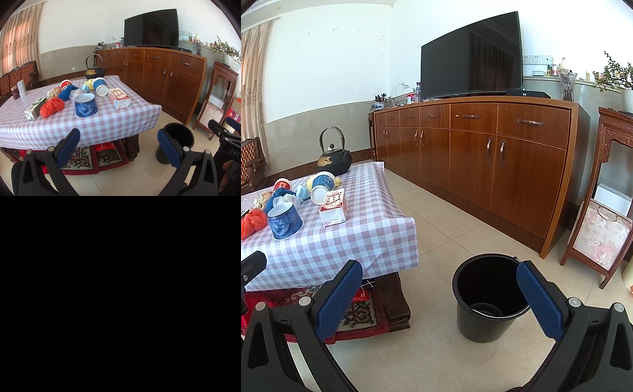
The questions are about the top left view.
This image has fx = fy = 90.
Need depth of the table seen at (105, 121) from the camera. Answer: 28.7 cm
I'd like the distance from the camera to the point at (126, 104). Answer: 32.2 cm
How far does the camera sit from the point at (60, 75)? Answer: 225.0 cm
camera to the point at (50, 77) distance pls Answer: 208.8 cm
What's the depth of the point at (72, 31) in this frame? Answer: 183.3 cm
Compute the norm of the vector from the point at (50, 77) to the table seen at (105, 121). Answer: 273.9 cm
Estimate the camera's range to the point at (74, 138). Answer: 9.0 cm
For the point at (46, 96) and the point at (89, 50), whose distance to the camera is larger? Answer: the point at (89, 50)
